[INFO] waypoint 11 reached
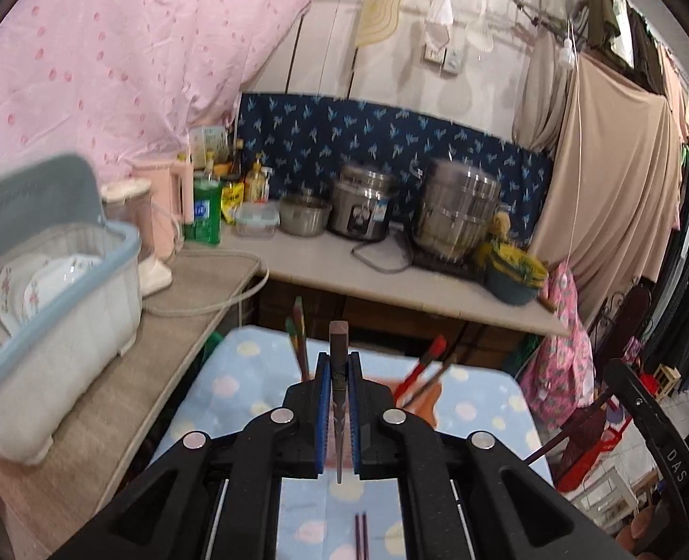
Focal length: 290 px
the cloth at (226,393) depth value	17 inches
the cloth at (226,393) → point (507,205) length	50 inches
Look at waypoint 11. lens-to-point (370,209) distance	38 inches
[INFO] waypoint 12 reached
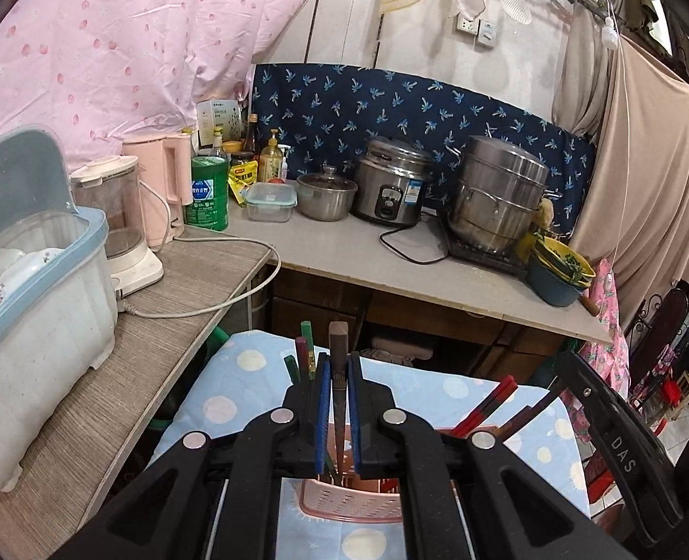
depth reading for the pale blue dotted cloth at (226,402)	14 inches
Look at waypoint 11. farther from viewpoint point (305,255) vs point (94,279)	point (305,255)
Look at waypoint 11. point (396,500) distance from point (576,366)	39 inches
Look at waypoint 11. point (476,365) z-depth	40 inches
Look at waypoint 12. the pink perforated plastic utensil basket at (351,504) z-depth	8 inches
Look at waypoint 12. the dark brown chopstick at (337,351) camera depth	5 inches
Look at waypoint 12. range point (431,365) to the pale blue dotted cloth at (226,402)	39 inches
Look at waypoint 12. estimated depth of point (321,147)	42 inches
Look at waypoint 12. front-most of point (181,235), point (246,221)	point (181,235)
